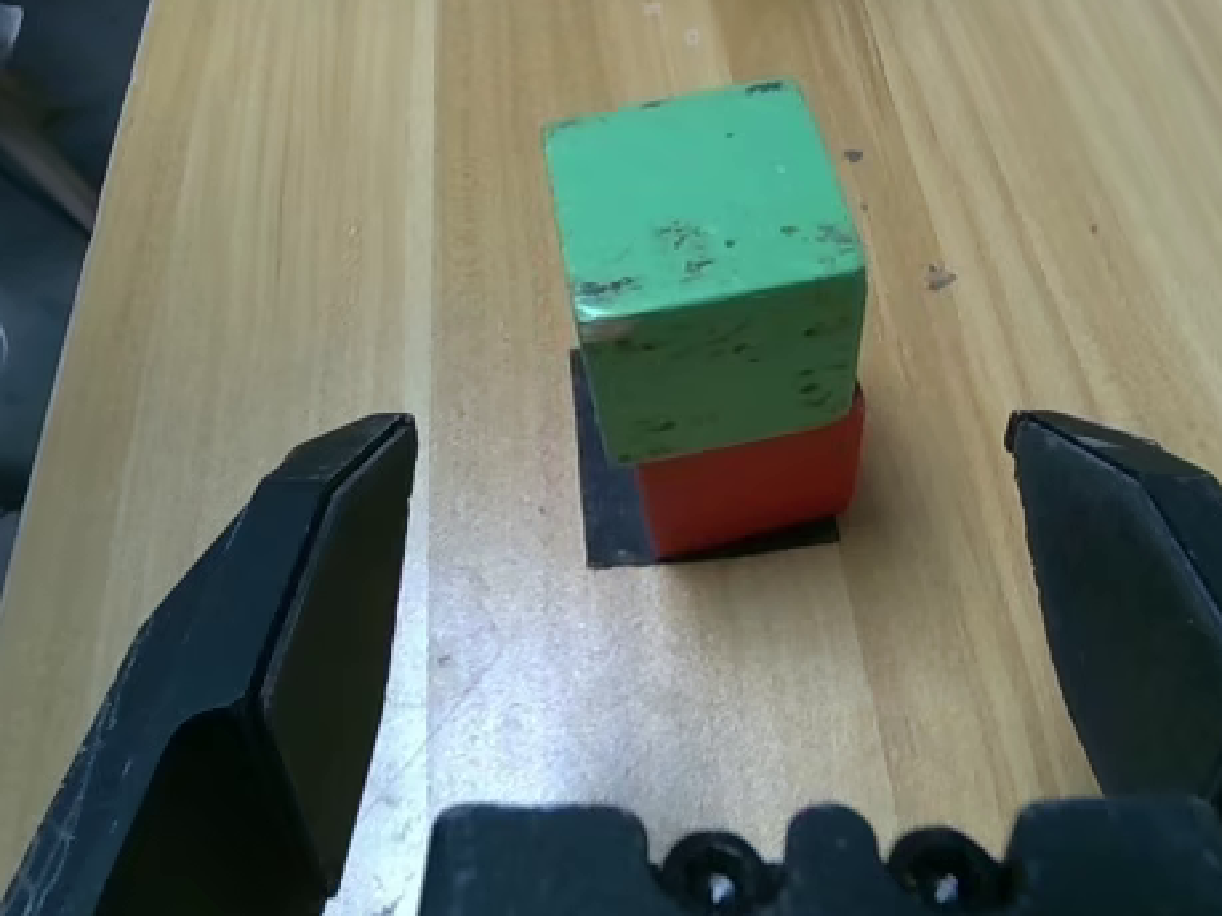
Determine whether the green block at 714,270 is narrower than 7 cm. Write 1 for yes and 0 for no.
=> 1
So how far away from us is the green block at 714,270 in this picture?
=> 14.7 cm
